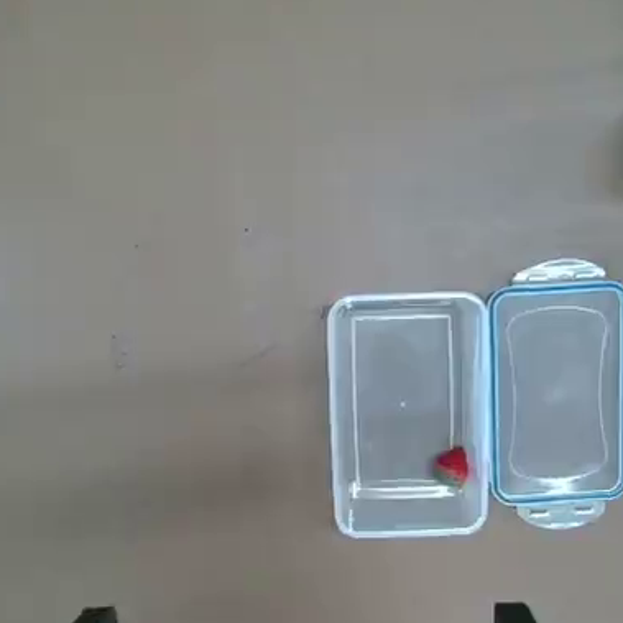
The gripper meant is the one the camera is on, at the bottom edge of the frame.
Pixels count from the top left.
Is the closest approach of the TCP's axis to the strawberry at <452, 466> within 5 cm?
no
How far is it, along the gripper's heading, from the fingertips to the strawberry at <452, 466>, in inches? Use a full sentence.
Along the gripper's pointing direction, the strawberry at <452, 466> lies ahead of the fingertips by 16.7 in.
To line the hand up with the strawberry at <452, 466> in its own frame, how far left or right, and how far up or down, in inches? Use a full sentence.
The in-plane displacement from the gripper axis to the strawberry at <452, 466> amounts to 4.1 in right and 2.7 in down.
